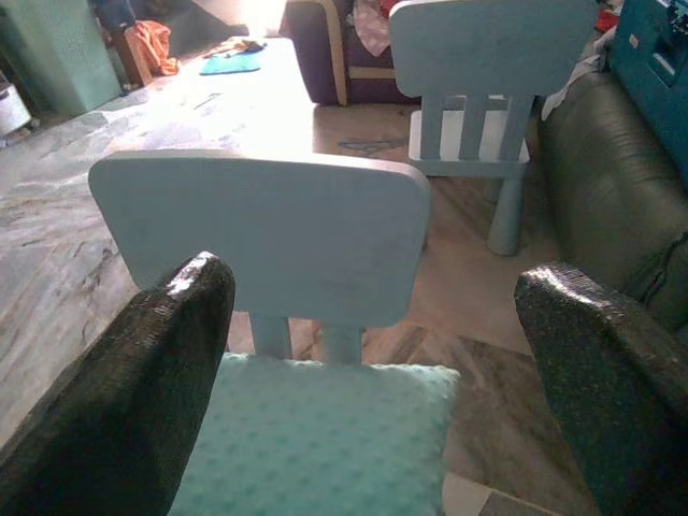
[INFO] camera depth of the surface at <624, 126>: 32.1in
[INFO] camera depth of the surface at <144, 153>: 18.1in
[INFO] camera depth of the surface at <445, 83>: 35.8in
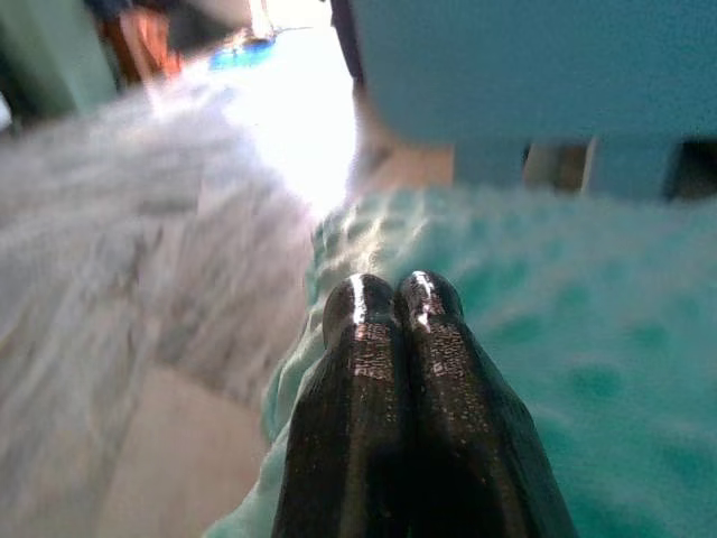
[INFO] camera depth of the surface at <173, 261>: 40.3in
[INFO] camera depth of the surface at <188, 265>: 39.8in
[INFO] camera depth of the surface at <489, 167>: 12.2in
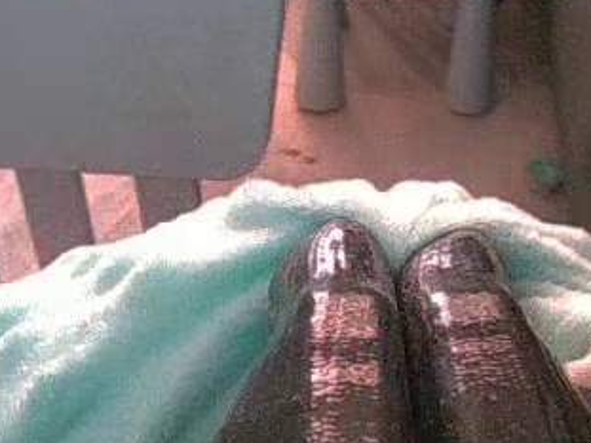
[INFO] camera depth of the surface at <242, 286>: 4.3in
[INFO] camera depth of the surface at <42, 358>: 4.5in
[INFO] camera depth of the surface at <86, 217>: 24.4in
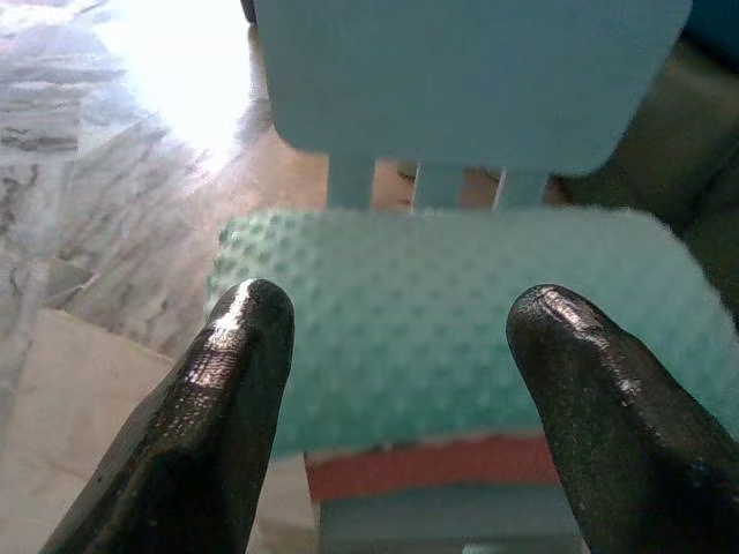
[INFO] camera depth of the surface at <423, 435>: 12.3in
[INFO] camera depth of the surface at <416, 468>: 13.7in
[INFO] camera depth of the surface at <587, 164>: 19.3in
